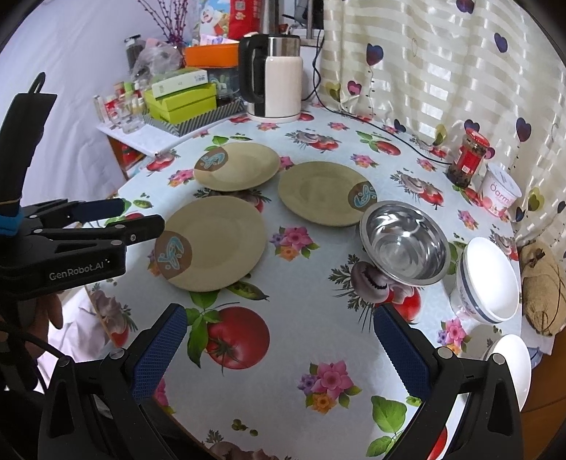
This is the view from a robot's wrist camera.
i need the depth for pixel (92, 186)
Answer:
0.830 meters
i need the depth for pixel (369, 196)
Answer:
0.318 meters
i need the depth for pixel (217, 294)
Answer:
0.234 meters
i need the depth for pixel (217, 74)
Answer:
0.575 meters
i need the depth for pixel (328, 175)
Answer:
0.361 meters
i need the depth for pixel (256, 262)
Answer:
0.247 meters
